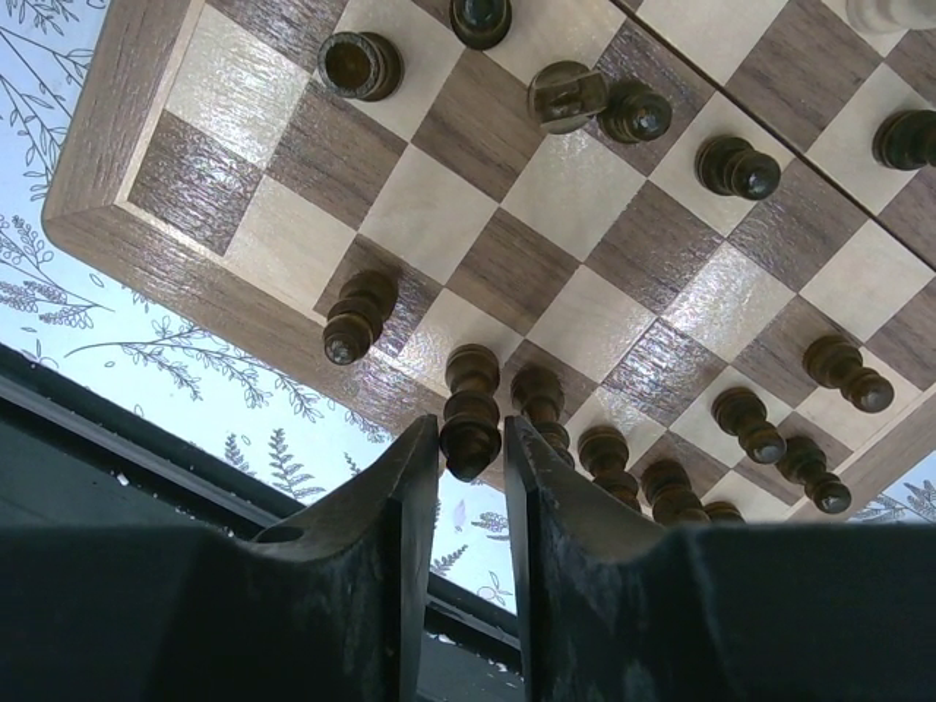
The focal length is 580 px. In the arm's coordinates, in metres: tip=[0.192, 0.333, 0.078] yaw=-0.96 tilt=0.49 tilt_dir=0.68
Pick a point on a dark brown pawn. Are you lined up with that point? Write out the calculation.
Dark brown pawn: pixel (834, 361)
Spot straight below the gripper: (467, 431)
Gap right in the image: about 0.112 m
Gap up in the image: about 0.006 m
Image right, in the arm's axes = (cos(yaw), sin(yaw)) = (cos(-0.96), sin(-0.96)) = (0.574, -0.819)
Image up, in the arm's axes = (-sin(yaw), cos(yaw)) = (0.819, 0.574)
Move = gap right * image right + gap up * image up = 0.112 * (0.574, -0.819) + 0.006 * (0.819, 0.574) = (0.069, -0.088) m
Goal = tip + move = (0.192, 0.333) + (0.069, -0.088) = (0.261, 0.245) m
Length of the move = sqrt(0.069^2 + (-0.088)^2) = 0.112 m
Lined up (within 0.02 m)? 0.112 >= 0.02, so no
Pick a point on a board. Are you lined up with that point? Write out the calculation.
Board: pixel (576, 252)
Spot straight below the gripper: (467, 431)
Gap right in the image: about 0.032 m
Gap up in the image: about 0.039 m
Image right, in the arm's axes = (cos(yaw), sin(yaw)) = (cos(-0.96), sin(-0.96)) = (0.574, -0.819)
Image up, in the arm's axes = (-sin(yaw), cos(yaw)) = (0.819, 0.574)
Move = gap right * image right + gap up * image up = 0.032 * (0.574, -0.819) + 0.039 * (0.819, 0.574) = (0.050, -0.004) m
Goal = tip + move = (0.192, 0.333) + (0.050, -0.004) = (0.242, 0.329) m
Length of the move = sqrt(0.050^2 + (-0.004)^2) = 0.050 m
Lined up (within 0.02 m)? 0.050 >= 0.02, so no
